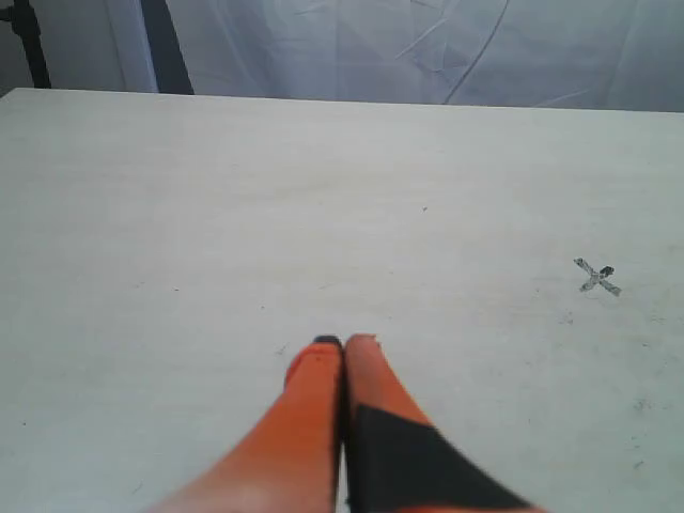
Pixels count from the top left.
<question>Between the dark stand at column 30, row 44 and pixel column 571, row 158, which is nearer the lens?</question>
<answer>The nearer one is pixel column 571, row 158.</answer>
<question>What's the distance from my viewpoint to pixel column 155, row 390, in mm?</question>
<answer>Looks like 316 millimetres.</answer>
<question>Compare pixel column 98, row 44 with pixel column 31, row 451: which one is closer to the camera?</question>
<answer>Pixel column 31, row 451 sits closer.</answer>
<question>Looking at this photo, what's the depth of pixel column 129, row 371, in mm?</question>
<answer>327 millimetres, roughly.</answer>
